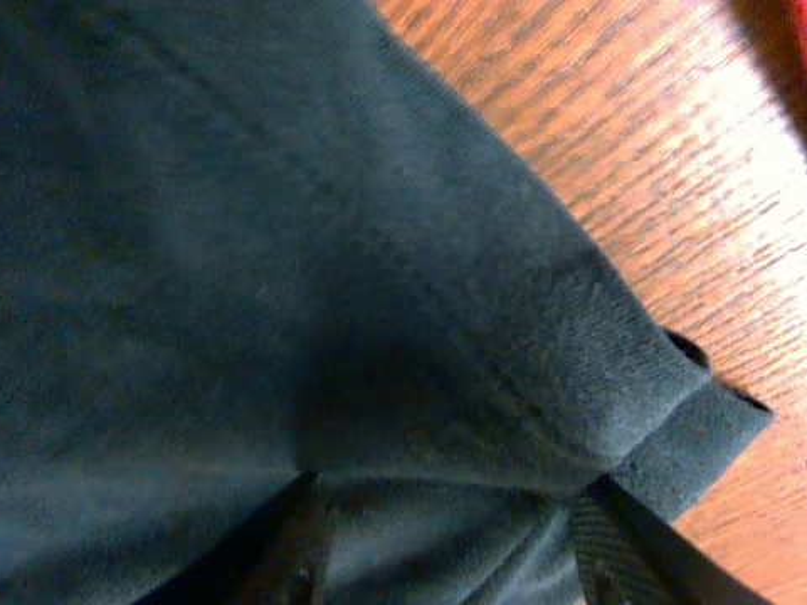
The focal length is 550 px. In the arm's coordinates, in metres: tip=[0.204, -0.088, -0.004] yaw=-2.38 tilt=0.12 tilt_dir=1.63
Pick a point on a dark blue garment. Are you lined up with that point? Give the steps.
Dark blue garment: pixel (268, 284)
Where the gripper would land: (452, 485)
Error right in the picture ≈ -0.028 m
Error up in the picture ≈ 0.038 m
Picture right, in the arm's axes = (cos(yaw), sin(yaw)) = (cos(-2.38), sin(-2.38)) = (-0.724, -0.690)
Picture up, in the arm's axes = (-sin(yaw), cos(yaw)) = (0.690, -0.724)
Move = error right × picture right + error up × picture up = -0.028 × (-0.724, -0.690) + 0.038 × (0.690, -0.724) = (0.046, -0.008) m
Goal = tip + move = (0.204, -0.088) + (0.046, -0.008) = (0.250, -0.096) m
Length of the move = √(0.046² + (-0.008)²) = 0.047 m
Lined up (within 0.02 m)? 0.047 ≥ 0.02, so no
